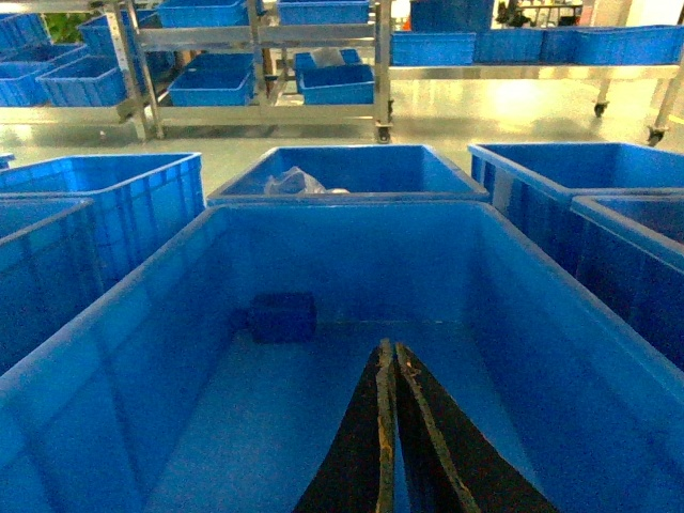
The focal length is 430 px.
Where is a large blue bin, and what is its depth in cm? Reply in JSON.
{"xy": [129, 322], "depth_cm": 29.2}
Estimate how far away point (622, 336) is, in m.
0.230
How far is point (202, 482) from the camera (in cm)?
33.5
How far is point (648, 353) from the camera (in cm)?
21.5
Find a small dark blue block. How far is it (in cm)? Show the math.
Pixel: (280, 316)
Endpoints: (249, 317), (315, 317)
Size in pixels = 315 - 249 = 66 px
Physical size ≈ 7.6 cm
Distance from the camera = focal length · physical size / size in pixels = 430 · 7.6 / 66 = 49.5 cm
